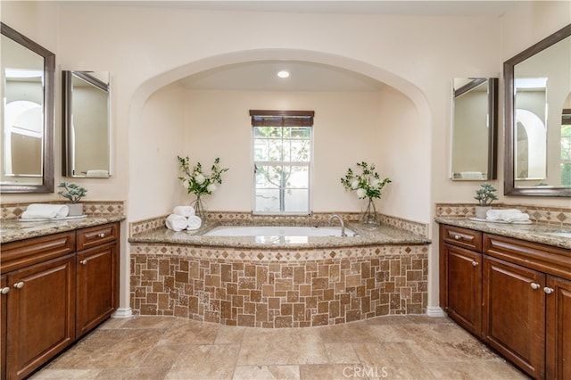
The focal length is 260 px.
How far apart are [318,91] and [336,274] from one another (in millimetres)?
2408

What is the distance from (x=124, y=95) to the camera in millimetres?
2301

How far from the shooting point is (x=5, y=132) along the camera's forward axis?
6.03 feet

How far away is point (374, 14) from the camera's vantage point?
2305 millimetres

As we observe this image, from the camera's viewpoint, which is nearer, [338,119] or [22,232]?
[22,232]

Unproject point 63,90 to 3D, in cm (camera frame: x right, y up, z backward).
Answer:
(-193, 87, -224)

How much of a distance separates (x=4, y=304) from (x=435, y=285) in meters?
3.04

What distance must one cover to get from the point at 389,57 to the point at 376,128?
1.23m

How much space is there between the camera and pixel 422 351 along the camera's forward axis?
182 cm

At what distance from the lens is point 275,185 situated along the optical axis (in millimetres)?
3572

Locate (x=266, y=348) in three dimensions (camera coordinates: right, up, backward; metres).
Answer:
(-0.14, -1.14, -1.85)

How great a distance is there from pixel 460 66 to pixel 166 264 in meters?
3.23

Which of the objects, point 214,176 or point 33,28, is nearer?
point 33,28

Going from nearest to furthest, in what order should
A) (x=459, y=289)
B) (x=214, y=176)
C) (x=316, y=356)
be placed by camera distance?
(x=316, y=356) < (x=459, y=289) < (x=214, y=176)

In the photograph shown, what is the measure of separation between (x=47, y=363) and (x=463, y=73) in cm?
393

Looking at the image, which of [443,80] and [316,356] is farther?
[443,80]

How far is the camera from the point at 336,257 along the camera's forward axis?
217 cm

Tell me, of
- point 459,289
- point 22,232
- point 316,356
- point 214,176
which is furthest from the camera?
point 214,176

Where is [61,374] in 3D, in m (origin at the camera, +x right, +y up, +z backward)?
(-1.39, -1.14, -1.59)

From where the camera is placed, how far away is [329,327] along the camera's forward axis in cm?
211

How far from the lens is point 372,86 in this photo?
3.30 meters

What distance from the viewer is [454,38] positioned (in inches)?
92.7

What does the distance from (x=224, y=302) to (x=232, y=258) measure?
38 centimetres
